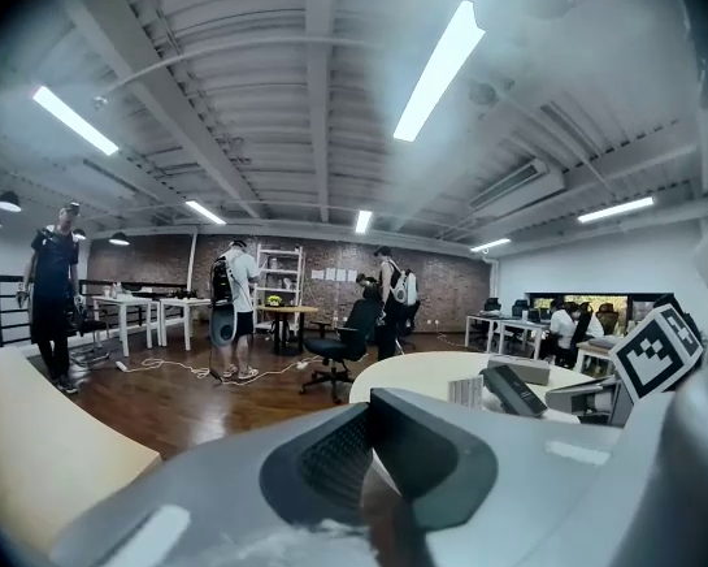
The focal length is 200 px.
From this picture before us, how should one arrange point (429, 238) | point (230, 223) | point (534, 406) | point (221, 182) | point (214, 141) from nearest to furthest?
point (534, 406), point (214, 141), point (221, 182), point (230, 223), point (429, 238)

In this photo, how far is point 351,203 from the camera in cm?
403.6

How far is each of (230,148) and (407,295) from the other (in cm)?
317.0

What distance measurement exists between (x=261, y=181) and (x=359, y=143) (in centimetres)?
202.5

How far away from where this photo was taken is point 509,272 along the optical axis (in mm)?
4602

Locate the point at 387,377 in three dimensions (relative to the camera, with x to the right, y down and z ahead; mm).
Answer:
(116, 332, 639)

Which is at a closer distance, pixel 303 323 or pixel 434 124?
pixel 434 124

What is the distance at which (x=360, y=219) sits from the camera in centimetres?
341.0

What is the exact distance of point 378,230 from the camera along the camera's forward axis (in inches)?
181.79

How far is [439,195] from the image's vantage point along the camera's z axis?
3.23 m

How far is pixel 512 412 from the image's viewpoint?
329 millimetres

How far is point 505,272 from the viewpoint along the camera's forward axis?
4.73 m

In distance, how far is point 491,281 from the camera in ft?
16.87

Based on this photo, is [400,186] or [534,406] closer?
[534,406]

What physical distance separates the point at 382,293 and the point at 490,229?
4.05 meters

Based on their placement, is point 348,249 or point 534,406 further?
point 348,249

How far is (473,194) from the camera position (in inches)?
116.37

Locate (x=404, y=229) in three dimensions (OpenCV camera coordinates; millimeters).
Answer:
(1312, -1422, 4945)

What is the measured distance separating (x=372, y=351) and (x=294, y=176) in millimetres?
3302

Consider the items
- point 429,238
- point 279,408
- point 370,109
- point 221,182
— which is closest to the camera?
point 279,408

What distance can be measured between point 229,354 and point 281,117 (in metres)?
2.71

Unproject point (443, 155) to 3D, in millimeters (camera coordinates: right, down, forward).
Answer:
(1156, -1707, 2193)

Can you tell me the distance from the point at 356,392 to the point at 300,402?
1.42 metres
